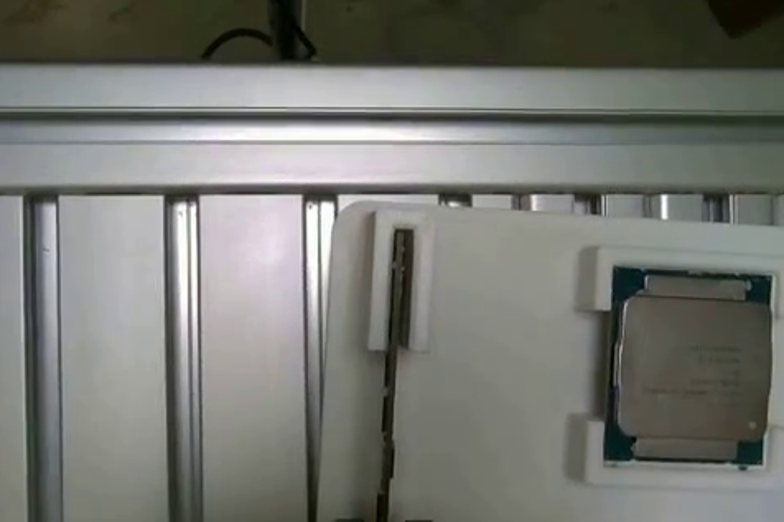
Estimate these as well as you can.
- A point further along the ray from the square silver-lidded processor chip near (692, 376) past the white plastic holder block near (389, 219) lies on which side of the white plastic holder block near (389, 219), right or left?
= left
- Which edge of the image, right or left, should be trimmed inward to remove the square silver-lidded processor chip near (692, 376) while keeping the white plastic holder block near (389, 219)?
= right
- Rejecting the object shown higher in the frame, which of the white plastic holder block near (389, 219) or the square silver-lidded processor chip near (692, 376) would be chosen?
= the square silver-lidded processor chip
